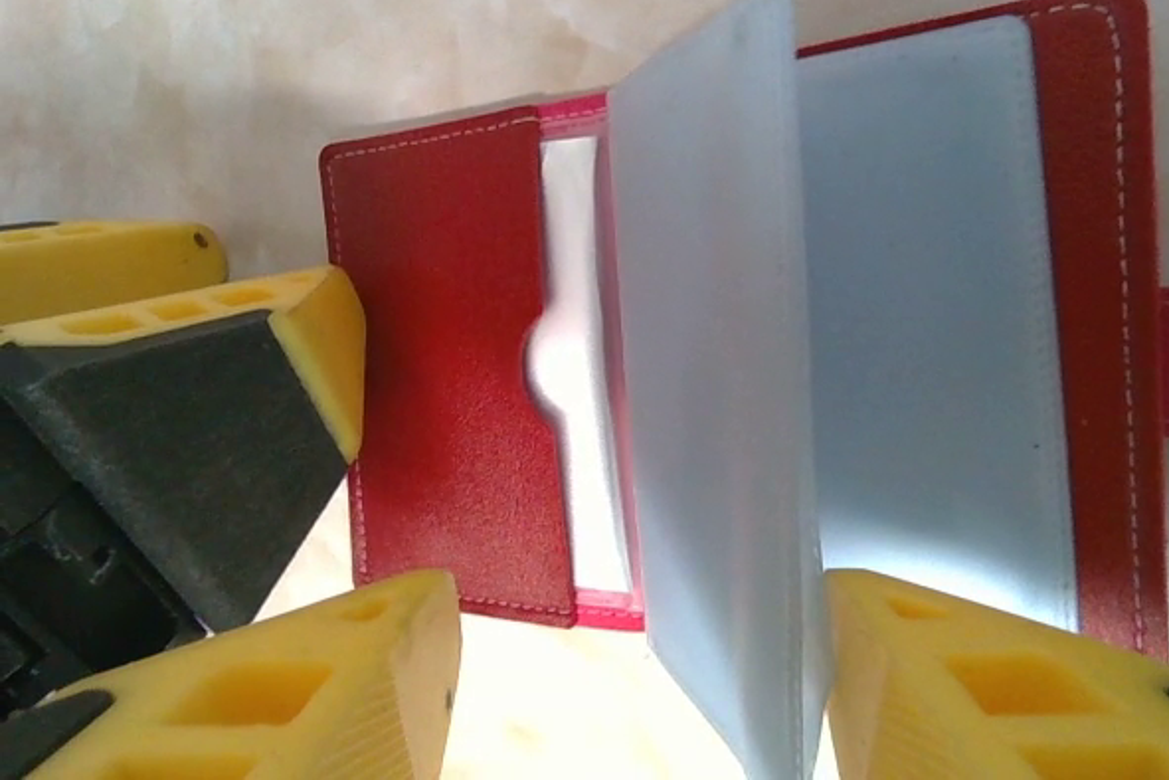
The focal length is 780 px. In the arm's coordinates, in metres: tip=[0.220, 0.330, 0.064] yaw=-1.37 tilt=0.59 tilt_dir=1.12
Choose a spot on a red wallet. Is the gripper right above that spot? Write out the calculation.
Red wallet: at (446, 404)
Going straight down, the gripper lands at: (708, 543)
Offset right in the picture ≈ -0.071 m
Offset up in the picture ≈ 0.008 m
Picture right, in the arm's axes = (cos(yaw), sin(yaw)) = (cos(-1.37), sin(-1.37)) = (0.199, -0.980)
Picture up, in the arm's axes = (-sin(yaw), cos(yaw)) = (0.980, 0.199)
Move = offset right × picture right + offset up × picture up = -0.071 × (0.199, -0.980) + 0.008 × (0.980, 0.199) = (-0.006, 0.071) m
Target = tip + move = (0.220, 0.330) + (-0.006, 0.071) = (0.214, 0.401) m
Distance to move = √((-0.006)² + 0.071²) = 0.071 m
Lined up (within 0.02 m)? 0.071 ≥ 0.02, so no
